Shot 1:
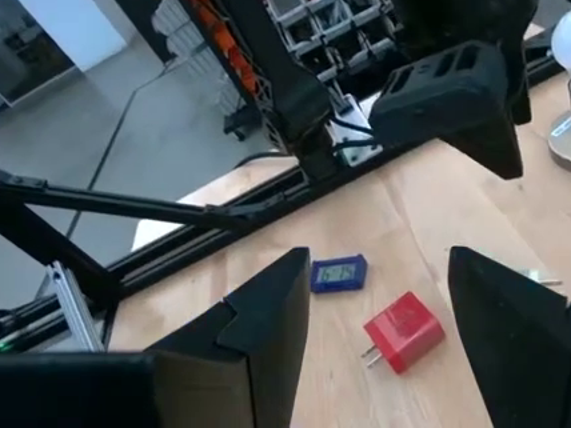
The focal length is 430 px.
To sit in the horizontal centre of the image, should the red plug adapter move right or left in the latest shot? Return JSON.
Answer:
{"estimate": "left"}
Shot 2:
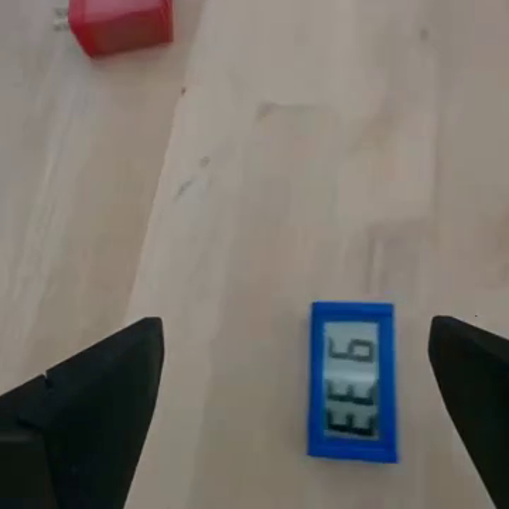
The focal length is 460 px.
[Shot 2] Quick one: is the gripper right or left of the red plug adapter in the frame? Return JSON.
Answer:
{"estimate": "right"}
